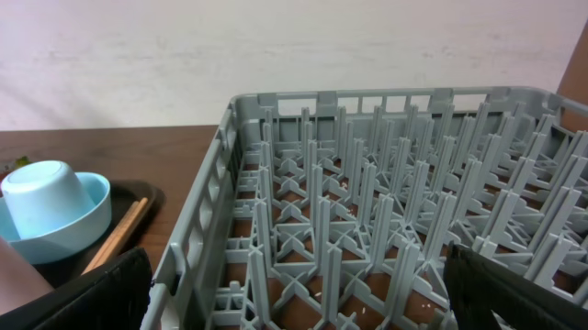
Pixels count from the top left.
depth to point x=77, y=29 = 52 centimeters
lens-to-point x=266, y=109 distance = 46 centimeters
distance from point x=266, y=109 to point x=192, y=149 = 16 centimeters
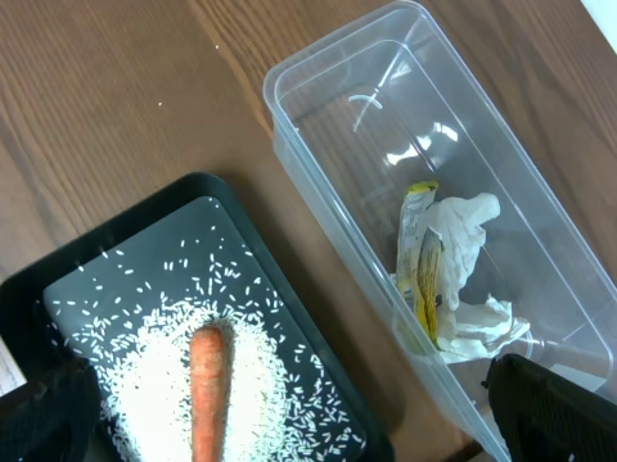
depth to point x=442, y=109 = 33 centimeters
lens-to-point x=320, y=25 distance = 39 centimeters
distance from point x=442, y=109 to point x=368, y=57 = 7 centimeters
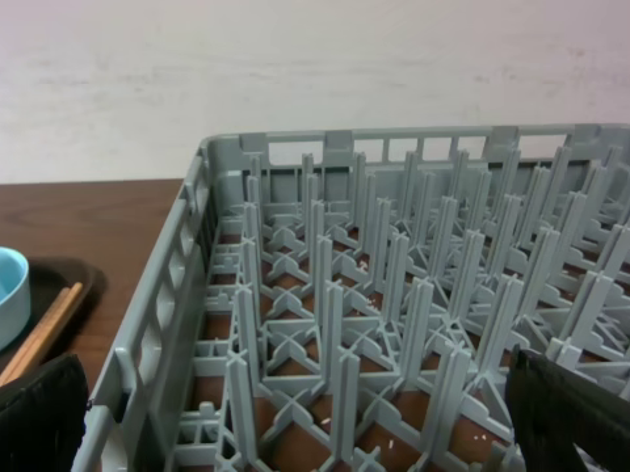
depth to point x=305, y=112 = 56 centimeters
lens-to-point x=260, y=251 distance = 40 centimeters
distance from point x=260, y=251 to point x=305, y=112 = 24 centimeters
